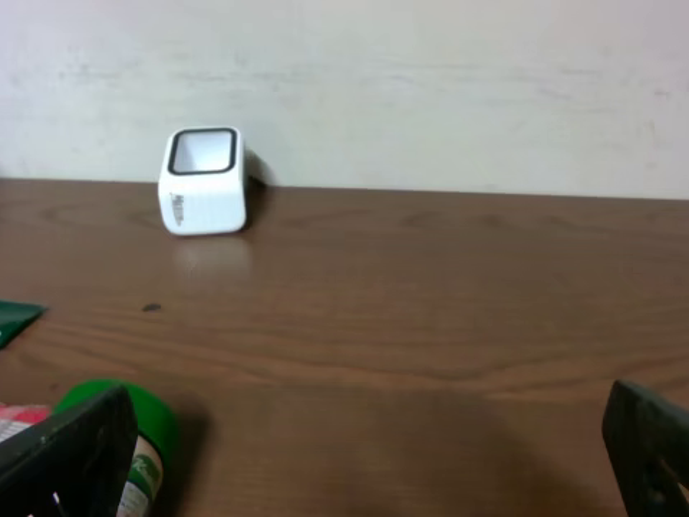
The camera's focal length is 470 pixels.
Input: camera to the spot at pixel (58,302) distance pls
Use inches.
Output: Roughly 16.5 in from the viewpoint.
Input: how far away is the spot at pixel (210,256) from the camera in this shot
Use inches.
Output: Looks like 18.9 in.
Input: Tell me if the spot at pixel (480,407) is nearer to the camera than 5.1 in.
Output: no
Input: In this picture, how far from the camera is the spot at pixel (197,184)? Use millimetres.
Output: Roughly 488 mm from the viewpoint.
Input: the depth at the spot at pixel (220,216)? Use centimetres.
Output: It's 50.2 cm away.
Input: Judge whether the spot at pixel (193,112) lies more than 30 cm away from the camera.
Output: yes
